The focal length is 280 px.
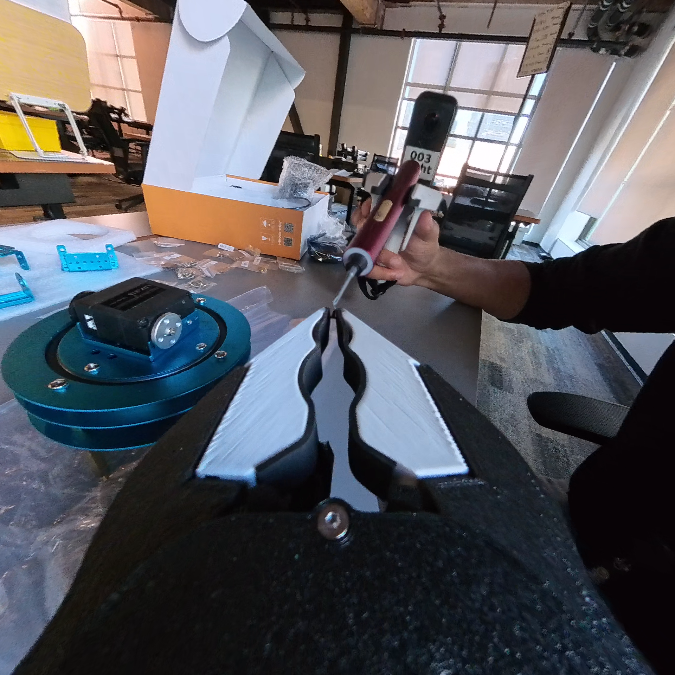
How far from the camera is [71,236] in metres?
0.457

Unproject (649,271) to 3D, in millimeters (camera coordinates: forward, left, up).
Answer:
(333, -366, 77)

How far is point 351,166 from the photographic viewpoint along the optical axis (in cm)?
275.3

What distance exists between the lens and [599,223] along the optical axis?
11.459 feet

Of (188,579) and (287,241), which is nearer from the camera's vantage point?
(188,579)

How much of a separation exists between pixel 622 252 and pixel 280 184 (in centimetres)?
67.5

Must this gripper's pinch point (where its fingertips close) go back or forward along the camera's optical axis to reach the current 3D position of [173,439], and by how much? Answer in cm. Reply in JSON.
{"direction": "back", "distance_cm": 8.2}

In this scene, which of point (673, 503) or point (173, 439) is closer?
point (173, 439)

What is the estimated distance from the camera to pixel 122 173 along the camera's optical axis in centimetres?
295.1

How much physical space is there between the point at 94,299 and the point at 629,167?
16.724 ft

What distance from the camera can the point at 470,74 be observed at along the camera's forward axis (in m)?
4.808

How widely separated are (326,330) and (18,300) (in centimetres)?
36.6

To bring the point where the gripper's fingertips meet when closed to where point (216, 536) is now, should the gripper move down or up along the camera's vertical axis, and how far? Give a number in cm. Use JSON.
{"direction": "down", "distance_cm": 4.9}

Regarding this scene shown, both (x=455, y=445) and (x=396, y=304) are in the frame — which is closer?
(x=455, y=445)

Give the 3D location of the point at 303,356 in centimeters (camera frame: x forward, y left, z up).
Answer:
(9.9, 1.2, -0.7)

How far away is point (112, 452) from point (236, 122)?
0.748 meters

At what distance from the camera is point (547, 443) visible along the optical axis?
1277 mm

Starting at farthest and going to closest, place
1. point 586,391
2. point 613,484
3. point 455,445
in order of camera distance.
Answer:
1. point 586,391
2. point 613,484
3. point 455,445

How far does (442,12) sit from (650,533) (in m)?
6.958

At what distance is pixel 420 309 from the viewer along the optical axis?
17.51 inches

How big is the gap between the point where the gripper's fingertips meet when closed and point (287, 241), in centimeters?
40.7

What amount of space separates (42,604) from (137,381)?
10.1 cm

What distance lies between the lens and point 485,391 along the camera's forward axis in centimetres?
151.2

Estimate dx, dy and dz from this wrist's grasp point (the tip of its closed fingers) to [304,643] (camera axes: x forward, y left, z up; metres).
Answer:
(-0.114, 0.005, -0.056)

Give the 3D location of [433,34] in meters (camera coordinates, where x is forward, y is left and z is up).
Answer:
(4.615, -1.561, 4.941)

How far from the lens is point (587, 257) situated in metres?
0.400

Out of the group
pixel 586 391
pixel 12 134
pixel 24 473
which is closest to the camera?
pixel 24 473
